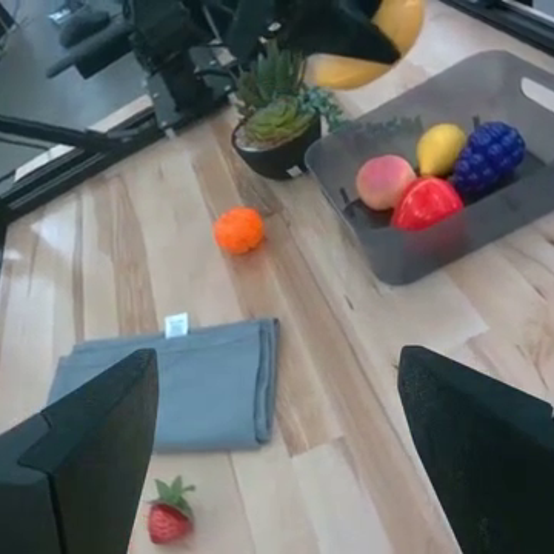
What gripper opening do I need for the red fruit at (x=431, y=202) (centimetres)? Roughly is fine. Around 5 centimetres.
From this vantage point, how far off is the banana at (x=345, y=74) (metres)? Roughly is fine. Around 0.37 metres.
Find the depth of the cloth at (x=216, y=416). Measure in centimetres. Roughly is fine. Around 40 centimetres.
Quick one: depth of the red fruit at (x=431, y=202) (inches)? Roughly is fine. Around 16 inches.
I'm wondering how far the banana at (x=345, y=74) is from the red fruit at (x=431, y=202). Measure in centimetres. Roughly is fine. Around 12 centimetres.
